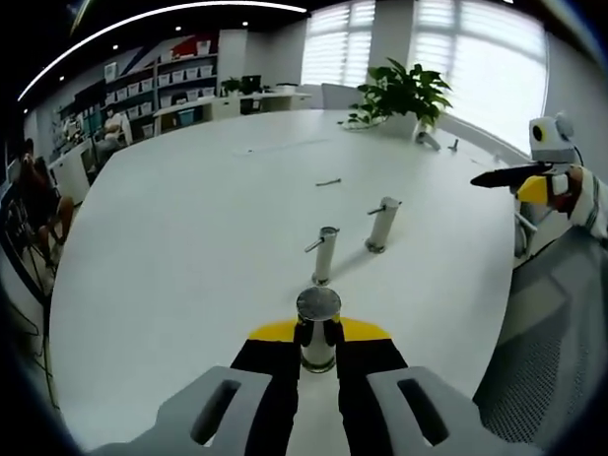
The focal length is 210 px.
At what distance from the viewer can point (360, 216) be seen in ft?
0.955

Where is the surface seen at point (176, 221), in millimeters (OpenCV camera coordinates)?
(-183, -10, 262)

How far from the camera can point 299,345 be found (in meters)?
0.081

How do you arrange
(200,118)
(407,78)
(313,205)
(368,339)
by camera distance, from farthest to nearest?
(200,118) → (407,78) → (313,205) → (368,339)

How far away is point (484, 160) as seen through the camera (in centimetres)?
84.8

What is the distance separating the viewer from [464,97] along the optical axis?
144.2cm

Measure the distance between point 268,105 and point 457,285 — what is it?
12.956 feet

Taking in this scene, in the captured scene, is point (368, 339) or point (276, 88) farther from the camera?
point (276, 88)

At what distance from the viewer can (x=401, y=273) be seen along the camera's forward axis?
21.2 centimetres

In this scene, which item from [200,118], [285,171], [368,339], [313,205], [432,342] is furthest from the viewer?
[200,118]

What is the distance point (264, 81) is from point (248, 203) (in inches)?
231.74

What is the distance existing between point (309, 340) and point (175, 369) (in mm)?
127

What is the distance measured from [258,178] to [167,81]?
202.61 inches

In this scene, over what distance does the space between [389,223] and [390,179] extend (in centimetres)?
22.7

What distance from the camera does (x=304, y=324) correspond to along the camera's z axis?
0.087 m

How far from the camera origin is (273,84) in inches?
170.78

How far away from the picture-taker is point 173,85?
3.224 meters

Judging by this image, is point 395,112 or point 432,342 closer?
point 432,342

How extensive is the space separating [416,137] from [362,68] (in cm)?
262.2

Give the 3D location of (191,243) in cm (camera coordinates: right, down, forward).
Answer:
(-13.8, 1.9, 23.1)

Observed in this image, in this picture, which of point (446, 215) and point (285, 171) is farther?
point (285, 171)

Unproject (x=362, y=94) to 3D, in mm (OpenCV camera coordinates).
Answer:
(447, -1068, 1371)

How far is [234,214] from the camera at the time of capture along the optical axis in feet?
0.917
